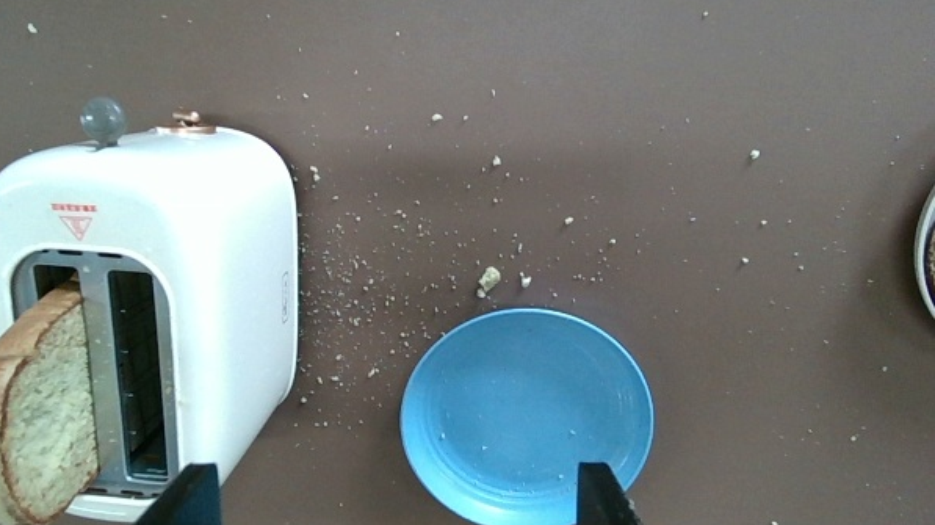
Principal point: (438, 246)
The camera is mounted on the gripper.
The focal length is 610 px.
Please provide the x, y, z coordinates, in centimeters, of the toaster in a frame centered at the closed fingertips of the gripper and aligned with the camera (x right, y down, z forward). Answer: -12.6, -7.6, 14.4
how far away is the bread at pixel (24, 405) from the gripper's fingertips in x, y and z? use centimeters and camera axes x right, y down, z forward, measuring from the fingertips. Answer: -18.6, 1.3, 12.1
